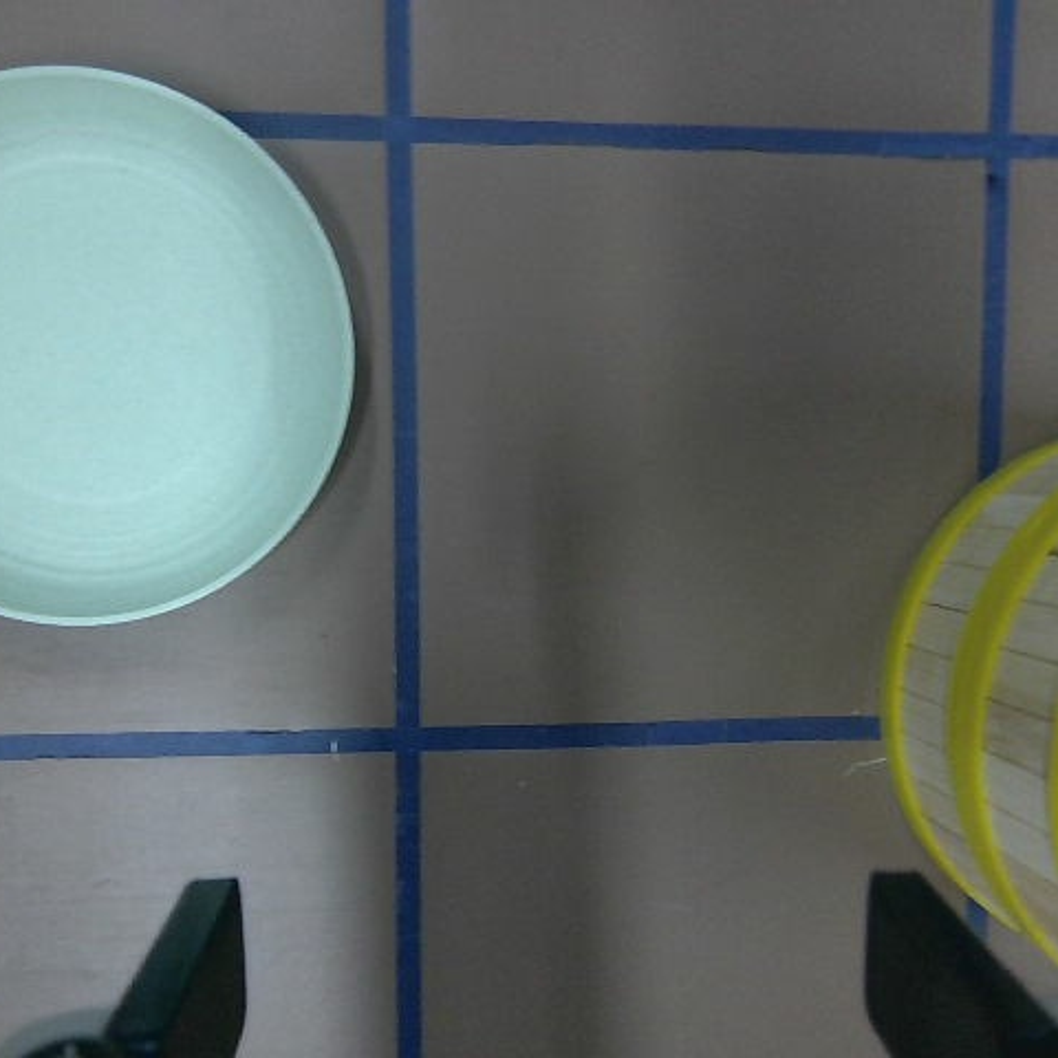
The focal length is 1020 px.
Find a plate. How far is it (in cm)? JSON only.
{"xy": [69, 353], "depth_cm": 38.8}
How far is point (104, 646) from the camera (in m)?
0.400
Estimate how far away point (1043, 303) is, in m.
0.423
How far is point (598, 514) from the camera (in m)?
0.413
